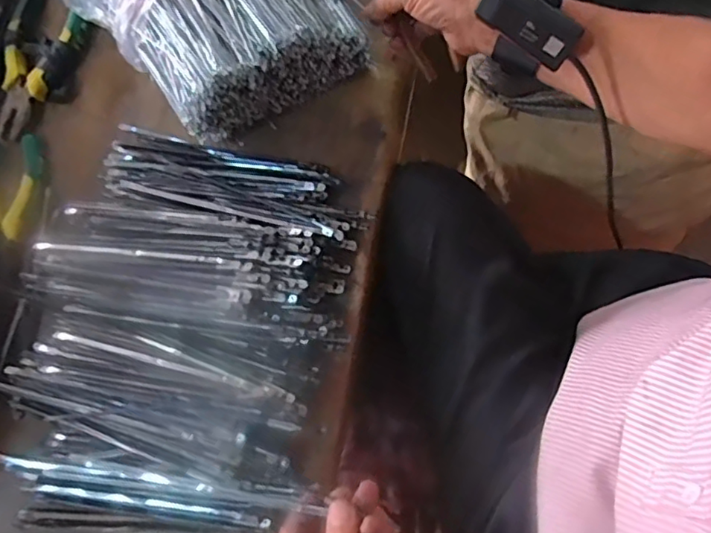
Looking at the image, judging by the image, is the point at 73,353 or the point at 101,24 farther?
the point at 101,24

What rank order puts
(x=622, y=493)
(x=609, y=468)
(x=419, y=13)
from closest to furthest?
(x=622, y=493), (x=609, y=468), (x=419, y=13)

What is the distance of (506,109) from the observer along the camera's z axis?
24.54 inches

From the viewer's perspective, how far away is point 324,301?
18.66 inches

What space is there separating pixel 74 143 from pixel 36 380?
0.210 metres

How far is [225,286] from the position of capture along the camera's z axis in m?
0.451

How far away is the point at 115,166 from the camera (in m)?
0.534

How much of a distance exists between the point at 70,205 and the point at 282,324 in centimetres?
22.2

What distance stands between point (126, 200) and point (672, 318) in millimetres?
449

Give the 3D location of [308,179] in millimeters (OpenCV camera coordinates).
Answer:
(-37, -75, 499)

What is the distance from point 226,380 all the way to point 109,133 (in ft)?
0.861

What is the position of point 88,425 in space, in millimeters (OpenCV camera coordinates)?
(-201, 121, 473)

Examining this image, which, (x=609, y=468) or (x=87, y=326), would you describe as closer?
(x=609, y=468)

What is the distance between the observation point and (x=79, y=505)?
1.564ft

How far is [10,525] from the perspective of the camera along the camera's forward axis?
48.6 centimetres

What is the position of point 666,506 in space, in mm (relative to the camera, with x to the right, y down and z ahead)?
(153, 118, 267)

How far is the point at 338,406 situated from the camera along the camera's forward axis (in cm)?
47.5

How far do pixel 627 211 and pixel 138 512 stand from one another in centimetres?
64.8

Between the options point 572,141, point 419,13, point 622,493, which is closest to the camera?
point 622,493

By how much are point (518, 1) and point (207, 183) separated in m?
0.287

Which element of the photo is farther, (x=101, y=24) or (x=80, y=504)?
(x=101, y=24)

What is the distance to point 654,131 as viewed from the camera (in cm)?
39.6

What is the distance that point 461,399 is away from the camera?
44.1 centimetres
